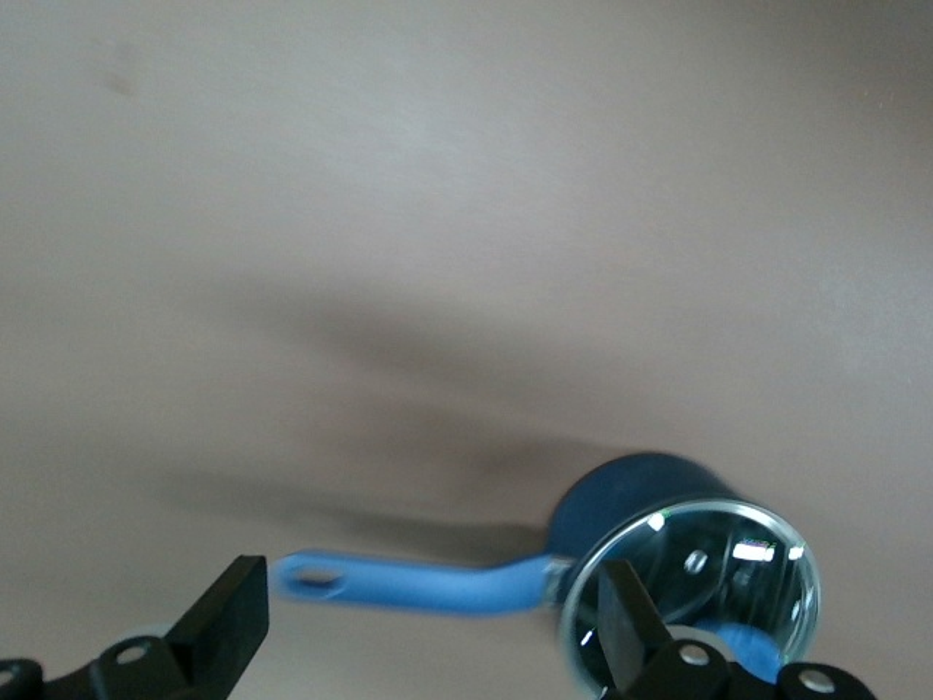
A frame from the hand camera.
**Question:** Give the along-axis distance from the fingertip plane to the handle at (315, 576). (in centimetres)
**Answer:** 15.4 centimetres

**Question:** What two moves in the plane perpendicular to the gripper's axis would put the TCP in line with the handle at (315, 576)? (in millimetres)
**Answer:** Left 80 millimetres / down 79 millimetres

